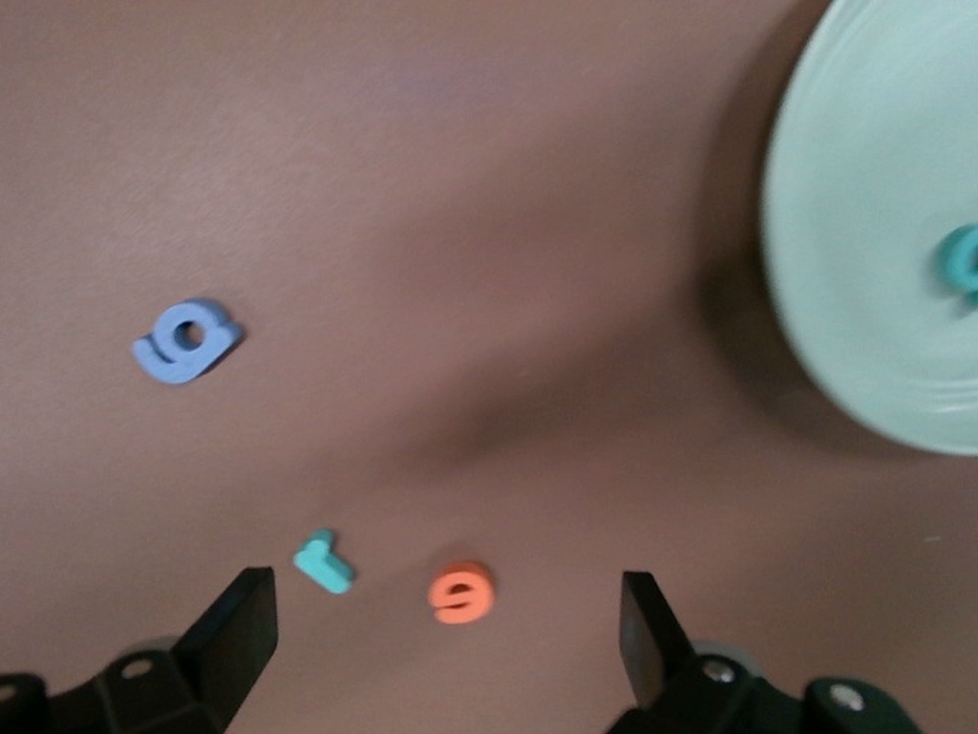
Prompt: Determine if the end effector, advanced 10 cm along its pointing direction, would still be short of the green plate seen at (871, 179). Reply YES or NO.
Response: NO

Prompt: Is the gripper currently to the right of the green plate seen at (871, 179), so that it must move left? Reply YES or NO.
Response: NO

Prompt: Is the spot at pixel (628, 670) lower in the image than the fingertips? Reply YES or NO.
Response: YES

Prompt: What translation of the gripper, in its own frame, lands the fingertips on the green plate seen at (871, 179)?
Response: right: 14.8 cm / up: 12.2 cm / forward: 6.1 cm

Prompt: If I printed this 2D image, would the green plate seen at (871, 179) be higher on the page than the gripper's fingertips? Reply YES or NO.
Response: YES

